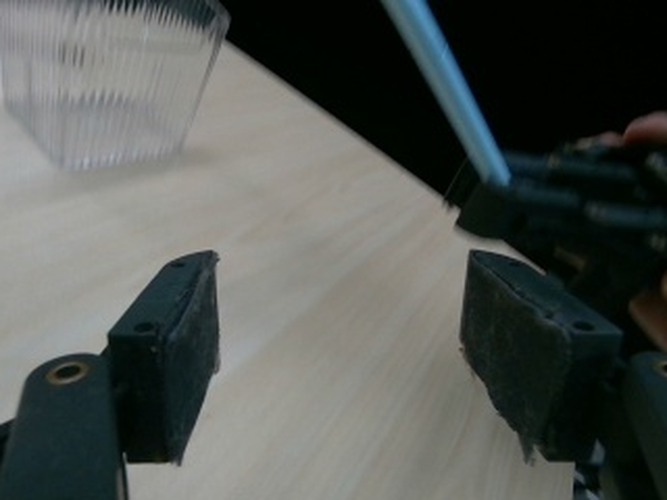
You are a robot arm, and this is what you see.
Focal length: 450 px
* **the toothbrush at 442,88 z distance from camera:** 0.153 meters
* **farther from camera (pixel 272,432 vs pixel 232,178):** Pixel 232,178
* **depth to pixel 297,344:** 0.261 meters
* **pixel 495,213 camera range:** 0.165 meters
